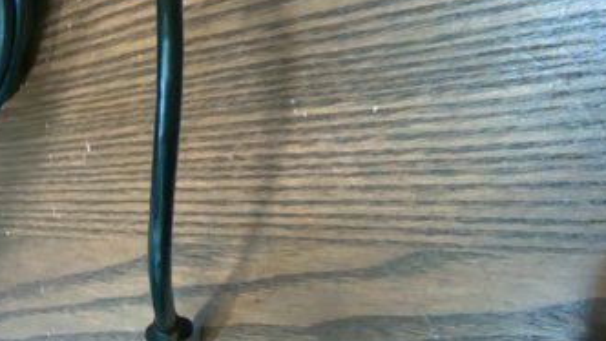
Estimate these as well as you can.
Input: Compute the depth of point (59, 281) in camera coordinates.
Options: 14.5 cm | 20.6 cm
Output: 20.6 cm
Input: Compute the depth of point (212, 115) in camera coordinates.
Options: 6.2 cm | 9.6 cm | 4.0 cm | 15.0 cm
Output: 15.0 cm
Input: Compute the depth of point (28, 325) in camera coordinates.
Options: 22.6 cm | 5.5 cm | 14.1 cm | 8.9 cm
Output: 22.6 cm
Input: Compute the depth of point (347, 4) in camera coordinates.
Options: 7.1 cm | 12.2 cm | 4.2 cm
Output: 12.2 cm
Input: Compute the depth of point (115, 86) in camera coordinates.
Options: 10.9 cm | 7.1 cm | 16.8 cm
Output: 16.8 cm
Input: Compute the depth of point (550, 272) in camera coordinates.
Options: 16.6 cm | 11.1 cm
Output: 11.1 cm
